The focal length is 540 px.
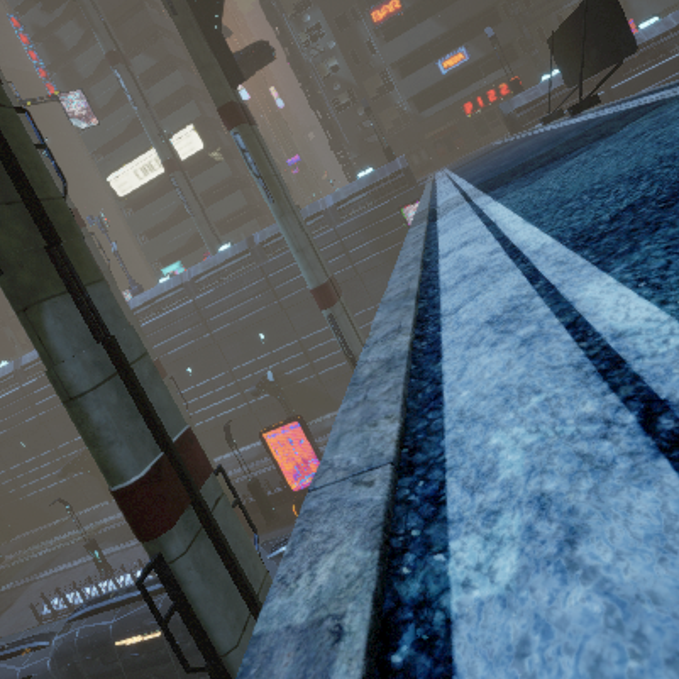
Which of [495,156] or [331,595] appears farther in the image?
[495,156]

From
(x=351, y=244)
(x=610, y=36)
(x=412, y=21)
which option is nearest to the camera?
(x=610, y=36)

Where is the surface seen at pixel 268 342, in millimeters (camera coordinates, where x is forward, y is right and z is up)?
(39661, -5307, -59)

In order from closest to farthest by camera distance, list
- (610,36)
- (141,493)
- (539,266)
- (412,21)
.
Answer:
(539,266) → (141,493) → (610,36) → (412,21)

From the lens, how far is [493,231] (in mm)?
4280

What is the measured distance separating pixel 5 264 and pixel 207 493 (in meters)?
5.86

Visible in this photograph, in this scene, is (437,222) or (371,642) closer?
(371,642)

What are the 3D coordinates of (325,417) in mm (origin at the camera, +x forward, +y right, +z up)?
(40089, -1114, -5382)

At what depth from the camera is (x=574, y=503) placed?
1108mm

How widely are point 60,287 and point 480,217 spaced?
775cm

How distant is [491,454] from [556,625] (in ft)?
1.80

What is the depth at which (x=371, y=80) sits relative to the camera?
4410cm

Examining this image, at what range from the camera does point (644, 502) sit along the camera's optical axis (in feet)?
3.38

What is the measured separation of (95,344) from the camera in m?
9.90

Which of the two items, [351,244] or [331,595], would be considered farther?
[351,244]

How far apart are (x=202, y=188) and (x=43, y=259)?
41.7 m

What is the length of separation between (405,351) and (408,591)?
135 cm

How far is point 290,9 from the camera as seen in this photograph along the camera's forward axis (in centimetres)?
4189

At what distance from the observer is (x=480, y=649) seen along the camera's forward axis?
3.13ft

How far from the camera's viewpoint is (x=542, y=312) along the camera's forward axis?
6.97ft

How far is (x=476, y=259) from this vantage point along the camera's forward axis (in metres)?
3.58

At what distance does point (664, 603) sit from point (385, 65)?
159ft

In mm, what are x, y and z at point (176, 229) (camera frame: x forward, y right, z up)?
(50083, -15657, 10681)
